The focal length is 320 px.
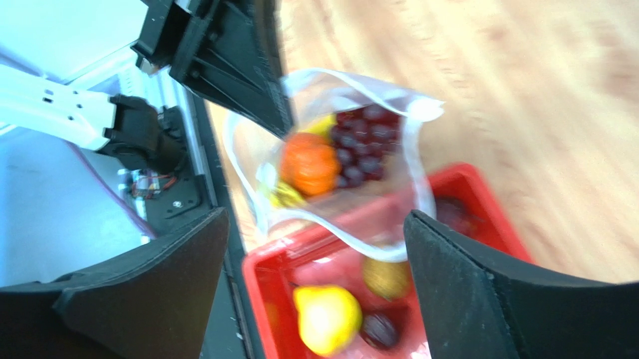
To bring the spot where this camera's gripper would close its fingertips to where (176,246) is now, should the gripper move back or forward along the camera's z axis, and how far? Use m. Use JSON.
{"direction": "back", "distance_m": 0.051}

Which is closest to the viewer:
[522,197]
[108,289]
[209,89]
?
[108,289]

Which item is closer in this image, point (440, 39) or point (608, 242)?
point (608, 242)

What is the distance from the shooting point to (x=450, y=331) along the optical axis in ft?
0.320

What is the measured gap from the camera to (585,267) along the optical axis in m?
0.362

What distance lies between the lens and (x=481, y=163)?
1.391 feet

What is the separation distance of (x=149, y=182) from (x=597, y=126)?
657mm

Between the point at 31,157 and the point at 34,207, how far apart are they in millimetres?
116

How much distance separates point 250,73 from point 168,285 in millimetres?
154

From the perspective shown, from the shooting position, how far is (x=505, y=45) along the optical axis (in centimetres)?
46.1

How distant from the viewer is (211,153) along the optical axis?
1.792ft

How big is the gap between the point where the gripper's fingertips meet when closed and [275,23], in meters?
0.131

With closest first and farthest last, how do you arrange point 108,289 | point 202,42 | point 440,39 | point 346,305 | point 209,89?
point 108,289, point 202,42, point 209,89, point 346,305, point 440,39

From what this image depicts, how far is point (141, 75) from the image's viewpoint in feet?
2.089

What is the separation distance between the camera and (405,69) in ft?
1.612

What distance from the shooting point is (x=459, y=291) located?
0.297 ft

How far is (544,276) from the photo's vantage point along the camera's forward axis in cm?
7.1

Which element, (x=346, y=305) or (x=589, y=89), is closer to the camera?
(x=346, y=305)

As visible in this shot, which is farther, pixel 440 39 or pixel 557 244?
pixel 440 39

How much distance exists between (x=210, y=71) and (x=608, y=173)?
1.506 feet

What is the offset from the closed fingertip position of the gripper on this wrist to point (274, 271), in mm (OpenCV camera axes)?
(-54, 108, 281)

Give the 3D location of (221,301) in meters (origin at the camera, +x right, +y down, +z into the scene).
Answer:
(-0.135, 0.178, 0.463)

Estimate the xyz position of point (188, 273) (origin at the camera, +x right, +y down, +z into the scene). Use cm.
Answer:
(-4.1, 3.1, 10.5)

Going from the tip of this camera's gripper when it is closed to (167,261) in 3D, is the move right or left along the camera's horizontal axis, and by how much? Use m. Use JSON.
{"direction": "left", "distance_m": 0.041}

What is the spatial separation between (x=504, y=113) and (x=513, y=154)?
0.198 ft

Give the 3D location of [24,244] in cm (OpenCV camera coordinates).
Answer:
(-54.3, 12.4, 59.6)

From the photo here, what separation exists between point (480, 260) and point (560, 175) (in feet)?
1.331
